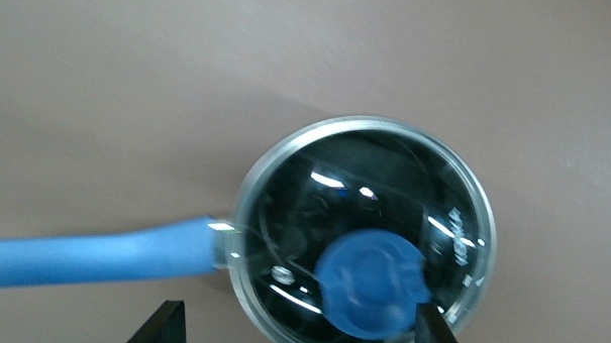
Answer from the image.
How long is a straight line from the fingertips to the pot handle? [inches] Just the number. 5.7
